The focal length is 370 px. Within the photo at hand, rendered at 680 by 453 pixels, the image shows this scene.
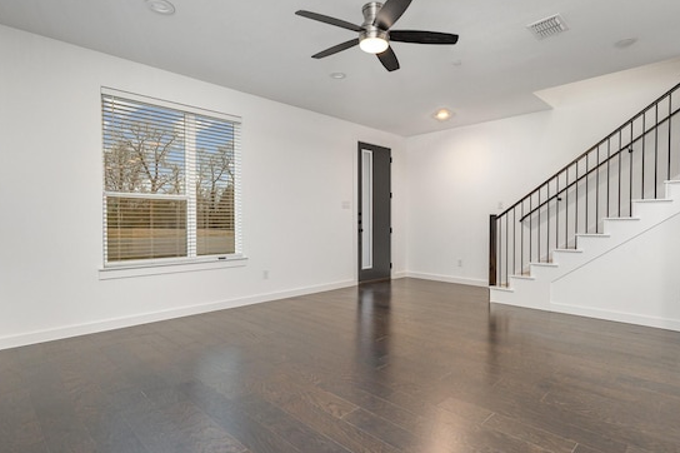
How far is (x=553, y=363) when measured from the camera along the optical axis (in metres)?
2.92

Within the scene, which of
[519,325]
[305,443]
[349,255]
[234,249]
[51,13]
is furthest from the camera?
[349,255]

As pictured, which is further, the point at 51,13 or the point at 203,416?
the point at 51,13

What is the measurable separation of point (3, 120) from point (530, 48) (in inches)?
202

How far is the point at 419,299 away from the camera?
17.8 feet

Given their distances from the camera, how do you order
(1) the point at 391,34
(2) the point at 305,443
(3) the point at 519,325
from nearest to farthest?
1. (2) the point at 305,443
2. (1) the point at 391,34
3. (3) the point at 519,325

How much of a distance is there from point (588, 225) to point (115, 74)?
6.44 m

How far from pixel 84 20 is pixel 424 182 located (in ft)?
18.9

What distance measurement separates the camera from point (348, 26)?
2.70 m

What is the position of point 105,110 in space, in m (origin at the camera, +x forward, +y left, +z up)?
(4.17, 2.53, 1.25)

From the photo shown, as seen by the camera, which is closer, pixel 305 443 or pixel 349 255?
pixel 305 443

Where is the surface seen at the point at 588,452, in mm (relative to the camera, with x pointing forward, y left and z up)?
(1787, -1262, -1146)

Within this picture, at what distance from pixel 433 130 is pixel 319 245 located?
326cm

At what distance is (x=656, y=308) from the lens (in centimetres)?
384

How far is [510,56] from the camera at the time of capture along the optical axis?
12.8ft

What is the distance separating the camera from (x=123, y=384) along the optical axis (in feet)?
9.05

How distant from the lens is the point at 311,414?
2.25 metres

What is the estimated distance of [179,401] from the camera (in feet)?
8.14

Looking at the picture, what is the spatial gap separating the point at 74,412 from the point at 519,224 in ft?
20.1

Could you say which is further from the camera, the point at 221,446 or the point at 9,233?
the point at 9,233

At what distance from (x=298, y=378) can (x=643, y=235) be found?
13.2 feet

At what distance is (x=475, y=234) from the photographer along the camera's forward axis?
21.8 ft

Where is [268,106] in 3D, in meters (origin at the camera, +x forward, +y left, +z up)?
(5.52, 1.04, 1.76)
